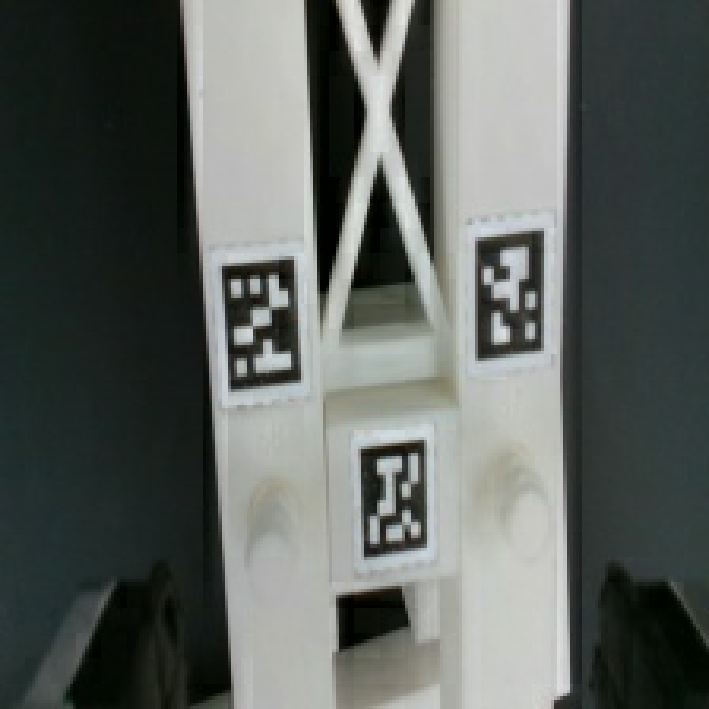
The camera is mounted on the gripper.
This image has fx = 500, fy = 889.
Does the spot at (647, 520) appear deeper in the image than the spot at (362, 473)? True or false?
true

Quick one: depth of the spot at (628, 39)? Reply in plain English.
23.5 centimetres.

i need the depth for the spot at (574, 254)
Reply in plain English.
24.9 centimetres from the camera.

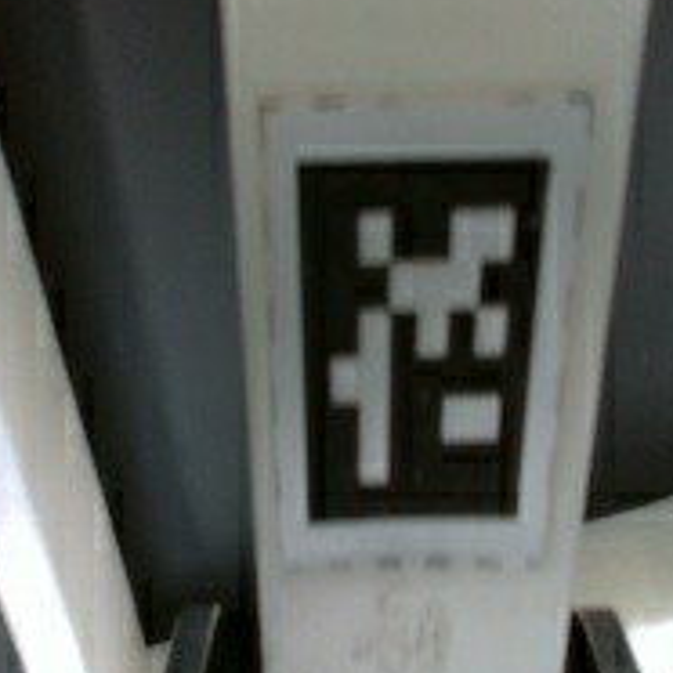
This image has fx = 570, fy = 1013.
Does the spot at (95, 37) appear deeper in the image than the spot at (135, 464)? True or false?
false

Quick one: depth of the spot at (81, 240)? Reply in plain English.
18.7 centimetres.

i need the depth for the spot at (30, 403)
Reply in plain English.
18.3 centimetres from the camera.

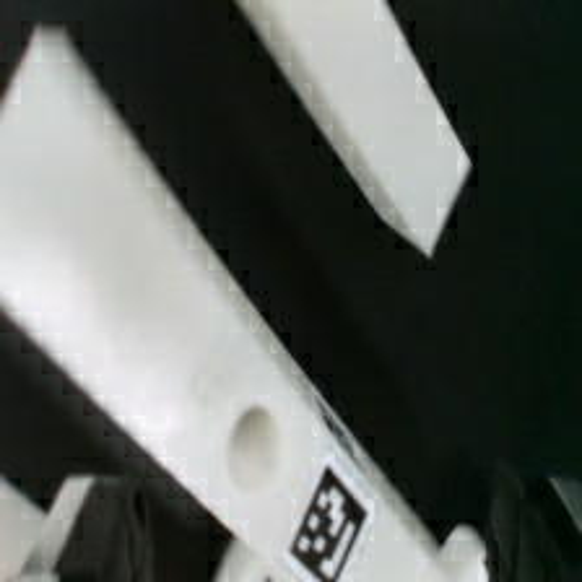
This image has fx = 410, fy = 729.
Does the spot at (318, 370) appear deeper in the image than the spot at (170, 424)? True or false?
true

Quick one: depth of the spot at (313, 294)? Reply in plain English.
15.0 centimetres.

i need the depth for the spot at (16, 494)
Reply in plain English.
12.8 centimetres from the camera.

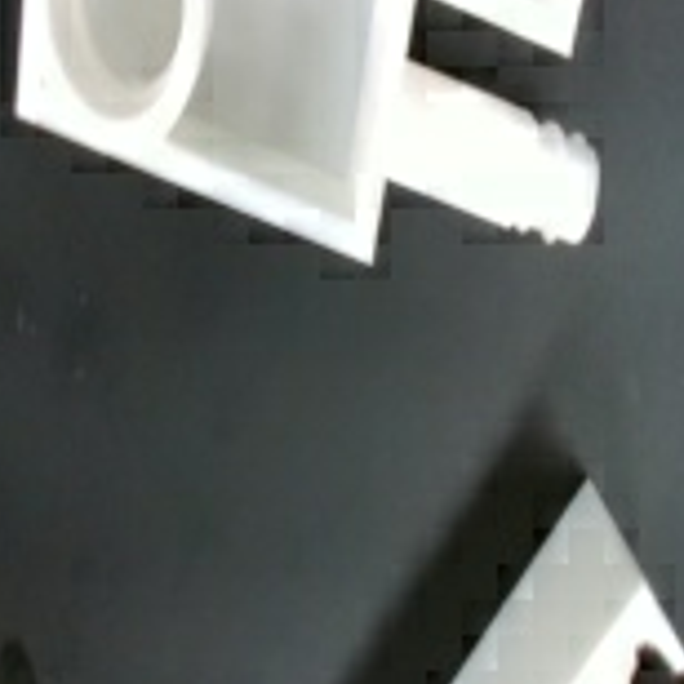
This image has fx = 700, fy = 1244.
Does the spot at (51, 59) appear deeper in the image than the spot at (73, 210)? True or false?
false

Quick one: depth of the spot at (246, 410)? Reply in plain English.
17.5 centimetres.

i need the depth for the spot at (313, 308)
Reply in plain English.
17.2 centimetres from the camera.

